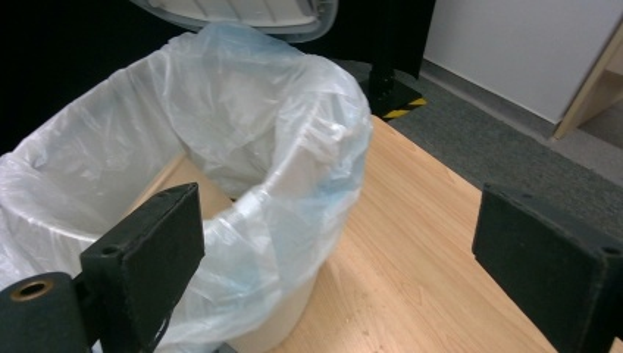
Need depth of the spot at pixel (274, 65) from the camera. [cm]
25.4 centimetres
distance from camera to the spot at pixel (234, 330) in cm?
16.7 centimetres
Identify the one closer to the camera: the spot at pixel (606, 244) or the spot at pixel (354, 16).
The spot at pixel (606, 244)
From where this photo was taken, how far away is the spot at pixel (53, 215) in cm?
18.5 centimetres
